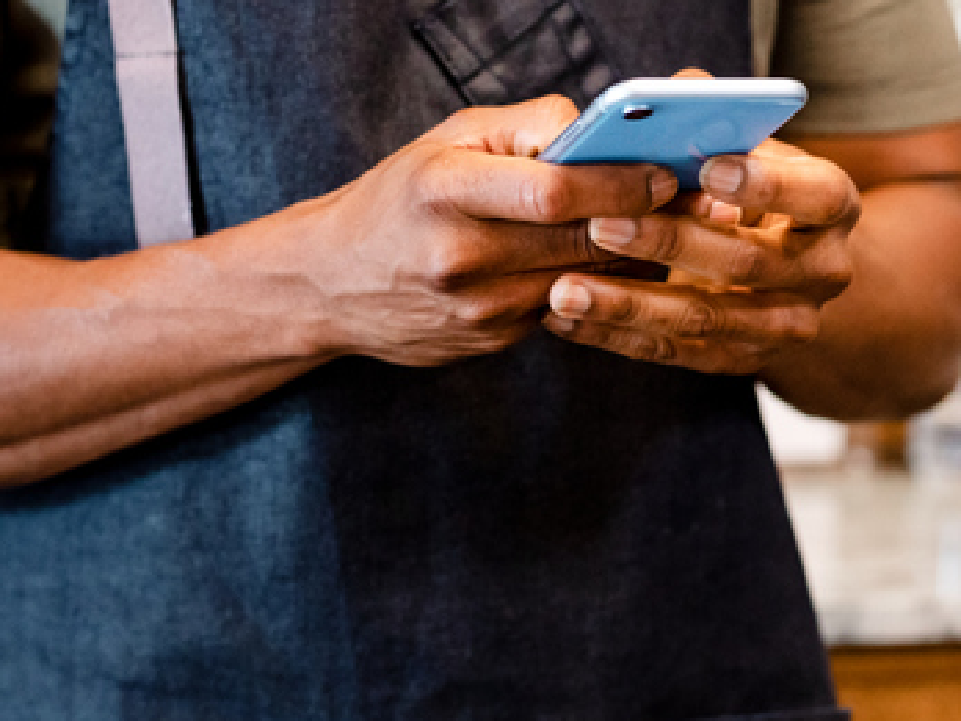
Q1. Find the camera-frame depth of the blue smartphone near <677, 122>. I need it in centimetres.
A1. 121.5 cm.

